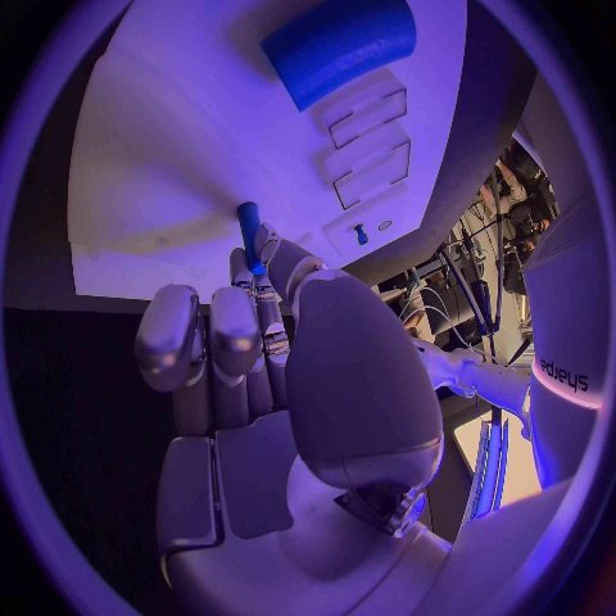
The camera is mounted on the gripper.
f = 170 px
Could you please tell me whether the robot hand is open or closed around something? Closed, in a pinch
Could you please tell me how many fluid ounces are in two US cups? 16 fluid ounces
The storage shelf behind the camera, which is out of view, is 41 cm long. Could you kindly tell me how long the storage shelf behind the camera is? The storage shelf is 41 cm long.
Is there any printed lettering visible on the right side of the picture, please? Yes, there is lettering on the right side.
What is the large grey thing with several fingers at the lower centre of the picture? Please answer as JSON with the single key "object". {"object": "robot hand"}
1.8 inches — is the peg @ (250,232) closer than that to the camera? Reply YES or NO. NO
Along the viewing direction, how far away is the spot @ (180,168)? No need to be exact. 3 inches
